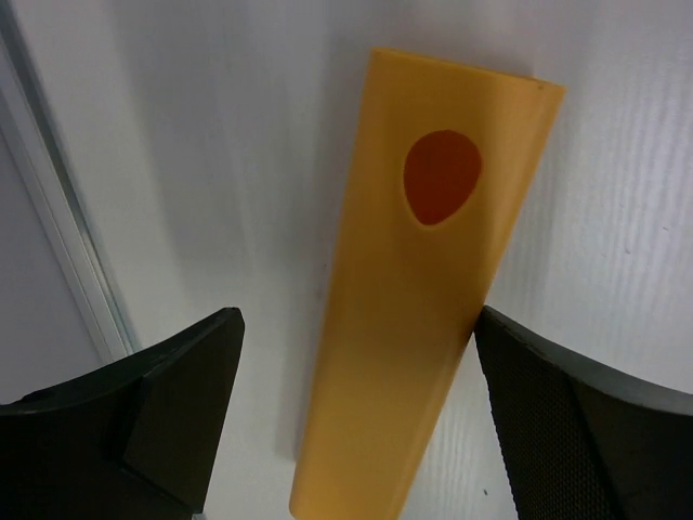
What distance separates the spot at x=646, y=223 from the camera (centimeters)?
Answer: I'd estimate 13.6 centimeters.
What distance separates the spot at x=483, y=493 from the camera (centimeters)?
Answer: I'd estimate 20.7 centimeters.
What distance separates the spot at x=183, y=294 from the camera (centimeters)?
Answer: I'd estimate 17.6 centimeters.
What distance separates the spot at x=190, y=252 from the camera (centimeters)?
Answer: I'd estimate 16.6 centimeters.
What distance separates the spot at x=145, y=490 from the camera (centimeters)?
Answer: I'd estimate 8.4 centimeters.
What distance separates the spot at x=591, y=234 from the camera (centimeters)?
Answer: I'd estimate 14.0 centimeters.
